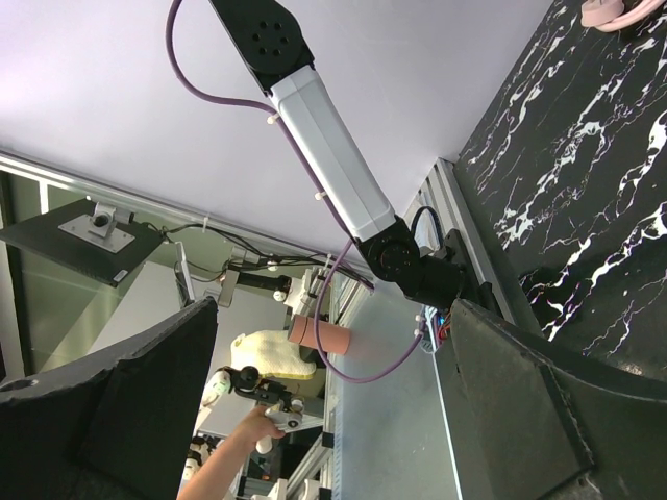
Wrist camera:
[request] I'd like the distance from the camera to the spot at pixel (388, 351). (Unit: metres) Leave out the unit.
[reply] 0.694
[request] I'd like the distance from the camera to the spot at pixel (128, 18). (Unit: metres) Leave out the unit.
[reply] 0.618
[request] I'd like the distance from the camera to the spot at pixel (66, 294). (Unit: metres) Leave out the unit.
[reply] 3.206
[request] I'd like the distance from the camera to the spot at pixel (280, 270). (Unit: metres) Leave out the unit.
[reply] 1.552
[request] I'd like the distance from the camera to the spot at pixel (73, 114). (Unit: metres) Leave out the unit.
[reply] 0.716
